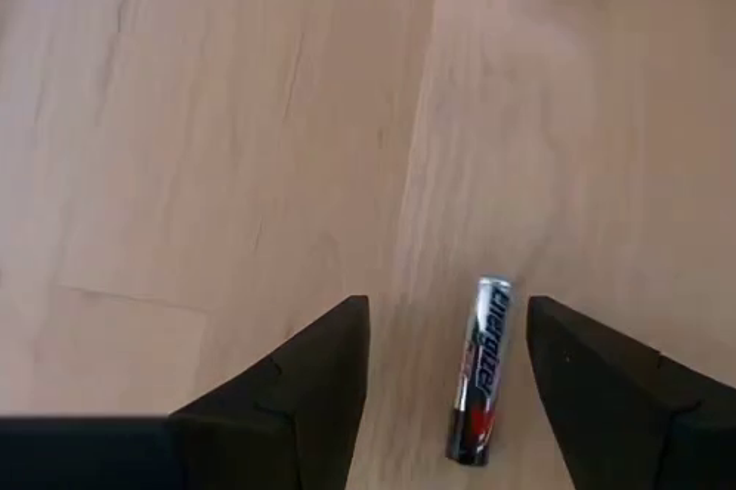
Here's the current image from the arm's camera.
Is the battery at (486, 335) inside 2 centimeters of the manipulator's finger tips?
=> Yes.
